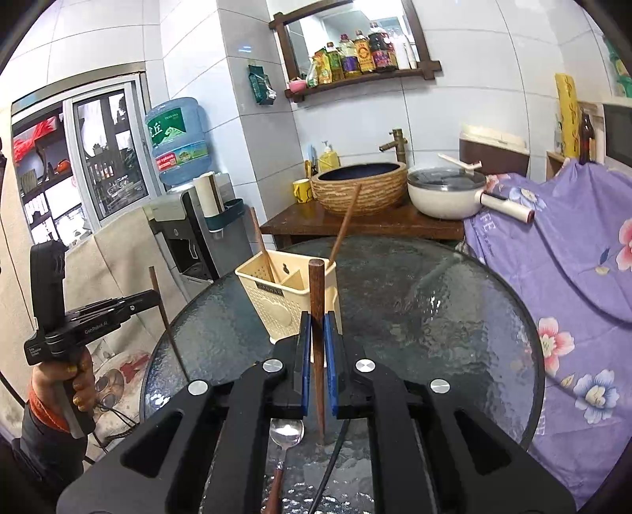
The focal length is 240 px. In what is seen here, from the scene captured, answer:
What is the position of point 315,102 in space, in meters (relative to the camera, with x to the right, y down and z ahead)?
(0.000, -0.785, 1.082)

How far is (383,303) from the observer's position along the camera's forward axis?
454mm

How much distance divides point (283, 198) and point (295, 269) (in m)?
0.853

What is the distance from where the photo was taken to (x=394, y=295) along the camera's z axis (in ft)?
1.536

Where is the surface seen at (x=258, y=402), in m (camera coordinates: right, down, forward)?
(-0.017, 0.043, 0.060)

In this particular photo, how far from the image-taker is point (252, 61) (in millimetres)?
843

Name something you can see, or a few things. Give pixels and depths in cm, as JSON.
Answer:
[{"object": "metal spoon", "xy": [287, 431], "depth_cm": 24.4}]

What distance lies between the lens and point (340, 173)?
1.065m

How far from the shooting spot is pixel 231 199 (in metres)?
1.081

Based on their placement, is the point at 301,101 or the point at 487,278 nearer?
the point at 487,278

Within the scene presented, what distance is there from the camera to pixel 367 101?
3.179ft

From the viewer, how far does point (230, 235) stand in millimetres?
1092

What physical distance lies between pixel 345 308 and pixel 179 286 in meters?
1.084

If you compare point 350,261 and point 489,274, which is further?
point 350,261

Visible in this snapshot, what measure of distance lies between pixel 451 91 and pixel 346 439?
1220 millimetres

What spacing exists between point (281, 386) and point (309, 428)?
10.48 inches

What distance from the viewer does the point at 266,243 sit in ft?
3.787

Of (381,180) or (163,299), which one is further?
(163,299)
